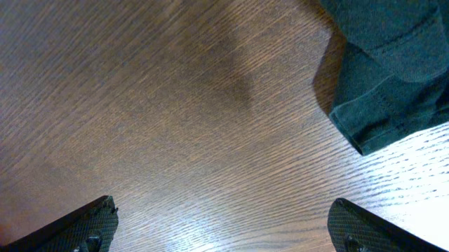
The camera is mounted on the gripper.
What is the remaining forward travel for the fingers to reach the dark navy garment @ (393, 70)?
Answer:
Approximately 2.9 centimetres.
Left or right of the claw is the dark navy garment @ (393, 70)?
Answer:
It's right for the dark navy garment @ (393, 70).
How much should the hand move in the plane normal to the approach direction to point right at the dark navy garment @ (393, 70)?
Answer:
Move the gripper 7.5 centimetres to the right and 5.2 centimetres up.
